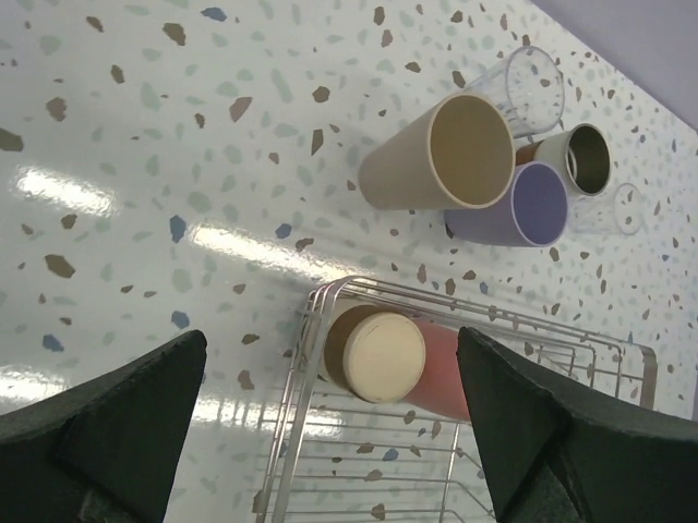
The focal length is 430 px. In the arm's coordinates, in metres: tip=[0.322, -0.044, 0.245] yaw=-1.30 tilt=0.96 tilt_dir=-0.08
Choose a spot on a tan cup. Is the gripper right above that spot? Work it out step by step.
Tan cup: at (449, 160)
Where the gripper would land: (219, 302)
Offset right in the picture ≈ 0.188 m
Offset up in the picture ≈ 0.127 m
Picture right, in the arm's axes = (cos(yaw), sin(yaw)) = (cos(-1.30), sin(-1.30)) = (0.267, -0.964)
Picture up, in the arm's axes = (-sin(yaw), cos(yaw)) = (0.964, 0.267)
Move = offset right × picture right + offset up × picture up = 0.188 × (0.267, -0.964) + 0.127 × (0.964, 0.267) = (0.173, -0.147) m
Target = tip + move = (0.322, -0.044) + (0.173, -0.147) = (0.495, -0.191) m
Distance to move = √(0.173² + (-0.147)²) = 0.227 m
Lined up (within 0.02 m)? 0.227 ≥ 0.02, so no
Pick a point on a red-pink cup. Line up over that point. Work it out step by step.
Red-pink cup: at (440, 394)
Where the gripper would land: (219, 302)
Offset right in the picture ≈ 0.143 m
Offset up in the picture ≈ -0.068 m
Picture right, in the arm's axes = (cos(yaw), sin(yaw)) = (cos(-1.30), sin(-1.30)) = (0.267, -0.964)
Picture up, in the arm's axes = (-sin(yaw), cos(yaw)) = (0.964, 0.267)
Move = offset right × picture right + offset up × picture up = 0.143 × (0.267, -0.964) + (-0.068) × (0.964, 0.267) = (-0.027, -0.156) m
Target = tip + move = (0.322, -0.044) + (-0.027, -0.156) = (0.295, -0.200) m
Distance to move = √((-0.027)² + (-0.156)²) = 0.158 m
Lined up already (within 0.02 m)? 0.158 ≥ 0.02, so no
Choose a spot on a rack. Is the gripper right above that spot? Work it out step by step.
Rack: at (352, 460)
Where the gripper would land: (219, 302)
Offset right in the picture ≈ 0.128 m
Offset up in the picture ≈ -0.157 m
Picture right, in the arm's axes = (cos(yaw), sin(yaw)) = (cos(-1.30), sin(-1.30)) = (0.267, -0.964)
Picture up, in the arm's axes = (-sin(yaw), cos(yaw)) = (0.964, 0.267)
Move = offset right × picture right + offset up × picture up = 0.128 × (0.267, -0.964) + (-0.157) × (0.964, 0.267) = (-0.117, -0.165) m
Target = tip + move = (0.322, -0.044) + (-0.117, -0.165) = (0.205, -0.209) m
Distance to move = √((-0.117)² + (-0.165)²) = 0.202 m
Lined up (within 0.02 m)? 0.202 ≥ 0.02, so no
